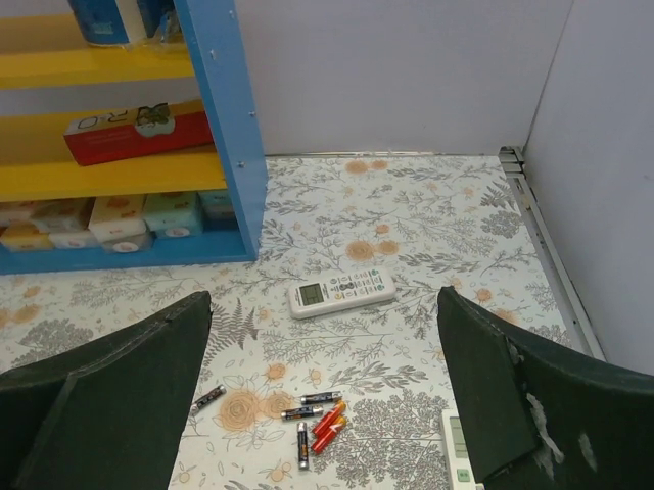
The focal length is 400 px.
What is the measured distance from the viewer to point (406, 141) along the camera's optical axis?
2.426ft

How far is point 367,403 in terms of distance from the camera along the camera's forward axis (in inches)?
16.53

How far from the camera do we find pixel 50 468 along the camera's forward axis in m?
0.066

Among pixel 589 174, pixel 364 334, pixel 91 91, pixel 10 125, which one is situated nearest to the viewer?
pixel 364 334

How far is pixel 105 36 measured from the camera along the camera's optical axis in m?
0.405

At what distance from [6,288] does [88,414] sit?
631 mm

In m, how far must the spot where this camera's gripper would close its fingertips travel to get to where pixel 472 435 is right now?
0.065

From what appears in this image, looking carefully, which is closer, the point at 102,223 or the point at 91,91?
the point at 102,223

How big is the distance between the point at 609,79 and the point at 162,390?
23.32 inches

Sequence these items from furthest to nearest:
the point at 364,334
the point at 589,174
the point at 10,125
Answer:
1. the point at 10,125
2. the point at 589,174
3. the point at 364,334

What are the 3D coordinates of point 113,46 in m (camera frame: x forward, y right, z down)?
(0.411, -0.221, -0.211)

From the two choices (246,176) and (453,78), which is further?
(453,78)

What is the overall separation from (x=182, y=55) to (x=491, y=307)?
17.46 inches

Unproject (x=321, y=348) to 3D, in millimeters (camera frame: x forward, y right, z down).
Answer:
(468, -7, 116)

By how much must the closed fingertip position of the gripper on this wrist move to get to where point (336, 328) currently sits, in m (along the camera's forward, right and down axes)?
(0.336, 0.013, 0.076)

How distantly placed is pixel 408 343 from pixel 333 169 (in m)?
0.357

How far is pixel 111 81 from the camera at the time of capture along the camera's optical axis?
0.381 metres

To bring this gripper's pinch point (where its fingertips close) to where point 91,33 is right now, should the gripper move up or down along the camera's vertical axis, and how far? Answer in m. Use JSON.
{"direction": "up", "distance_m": 0.240}

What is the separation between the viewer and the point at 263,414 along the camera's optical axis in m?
0.418

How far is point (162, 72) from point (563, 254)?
0.558 meters

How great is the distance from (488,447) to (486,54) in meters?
0.663

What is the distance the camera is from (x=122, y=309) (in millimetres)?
521

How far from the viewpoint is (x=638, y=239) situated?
42.5 cm

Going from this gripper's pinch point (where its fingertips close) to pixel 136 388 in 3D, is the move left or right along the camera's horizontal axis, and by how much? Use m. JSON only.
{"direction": "left", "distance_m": 0.043}

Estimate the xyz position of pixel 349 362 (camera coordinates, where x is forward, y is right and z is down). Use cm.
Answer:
(45.3, 2.5, 12.8)

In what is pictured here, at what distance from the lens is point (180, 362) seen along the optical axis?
118 mm

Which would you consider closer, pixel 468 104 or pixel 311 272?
pixel 311 272
